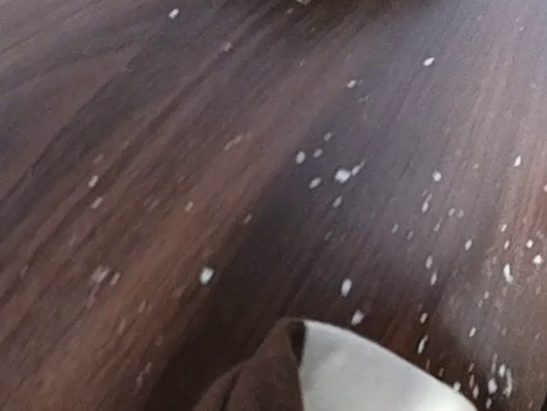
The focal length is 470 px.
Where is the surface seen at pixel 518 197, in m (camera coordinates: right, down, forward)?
(0.108, -0.006, 0.192)

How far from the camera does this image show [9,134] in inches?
4.80

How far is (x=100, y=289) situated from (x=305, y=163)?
77 mm

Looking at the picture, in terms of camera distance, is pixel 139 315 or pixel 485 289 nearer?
pixel 139 315

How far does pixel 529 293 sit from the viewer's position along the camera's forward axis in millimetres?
165

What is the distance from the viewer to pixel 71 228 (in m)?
0.115

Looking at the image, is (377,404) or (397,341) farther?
(397,341)

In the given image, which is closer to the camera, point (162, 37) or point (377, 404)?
point (377, 404)

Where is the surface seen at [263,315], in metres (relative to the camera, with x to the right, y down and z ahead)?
(-0.002, 0.029, 0.122)

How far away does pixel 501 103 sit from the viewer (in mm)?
229

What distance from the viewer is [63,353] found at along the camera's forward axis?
9.8cm

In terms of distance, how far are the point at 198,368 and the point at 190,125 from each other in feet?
0.245

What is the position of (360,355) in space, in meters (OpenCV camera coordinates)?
(0.022, 0.036, 0.111)

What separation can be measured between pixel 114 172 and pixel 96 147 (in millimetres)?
10

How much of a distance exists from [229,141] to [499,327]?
4.41 inches

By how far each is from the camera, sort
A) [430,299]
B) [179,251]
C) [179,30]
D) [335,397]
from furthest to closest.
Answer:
[179,30]
[430,299]
[179,251]
[335,397]

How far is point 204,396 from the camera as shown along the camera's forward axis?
10.4 centimetres

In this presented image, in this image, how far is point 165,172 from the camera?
0.133 metres

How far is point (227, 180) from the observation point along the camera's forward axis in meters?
0.140

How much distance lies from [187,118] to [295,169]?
0.124ft

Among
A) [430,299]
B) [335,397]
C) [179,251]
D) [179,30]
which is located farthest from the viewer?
[179,30]

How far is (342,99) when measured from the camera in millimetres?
178

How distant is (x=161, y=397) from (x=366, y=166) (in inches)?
4.08
